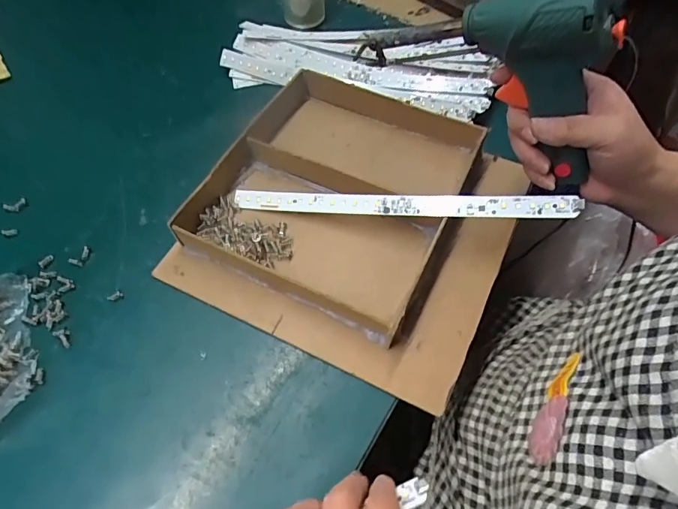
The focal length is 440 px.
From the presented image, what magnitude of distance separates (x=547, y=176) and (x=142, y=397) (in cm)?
35.4

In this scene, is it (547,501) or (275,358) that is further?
(275,358)

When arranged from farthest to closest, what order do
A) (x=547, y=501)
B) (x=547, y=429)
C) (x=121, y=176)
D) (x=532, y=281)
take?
(x=532, y=281), (x=121, y=176), (x=547, y=429), (x=547, y=501)

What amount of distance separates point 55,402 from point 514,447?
12.68 inches

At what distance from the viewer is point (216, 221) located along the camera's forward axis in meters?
0.40

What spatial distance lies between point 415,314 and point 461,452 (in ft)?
0.38

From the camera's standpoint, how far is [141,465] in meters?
0.29

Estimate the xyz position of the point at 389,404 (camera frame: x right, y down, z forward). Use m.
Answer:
(0.036, 0.108, 0.315)

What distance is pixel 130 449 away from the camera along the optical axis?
0.30 meters

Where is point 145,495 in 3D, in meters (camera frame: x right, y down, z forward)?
(-0.127, 0.158, 0.287)

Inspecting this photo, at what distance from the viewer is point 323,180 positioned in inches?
15.77

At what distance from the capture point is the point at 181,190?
422mm

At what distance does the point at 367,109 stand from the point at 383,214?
0.15 metres

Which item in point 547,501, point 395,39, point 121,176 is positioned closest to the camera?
point 547,501

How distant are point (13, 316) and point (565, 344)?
42.4 cm

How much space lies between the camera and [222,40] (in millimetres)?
515

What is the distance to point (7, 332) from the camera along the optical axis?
35.0cm

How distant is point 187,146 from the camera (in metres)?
0.43

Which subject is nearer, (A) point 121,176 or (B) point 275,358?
(B) point 275,358

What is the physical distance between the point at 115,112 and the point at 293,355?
0.45 metres

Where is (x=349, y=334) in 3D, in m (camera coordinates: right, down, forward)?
(0.008, 0.062, 0.339)

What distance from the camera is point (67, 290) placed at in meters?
0.37

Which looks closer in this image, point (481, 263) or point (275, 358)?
point (275, 358)
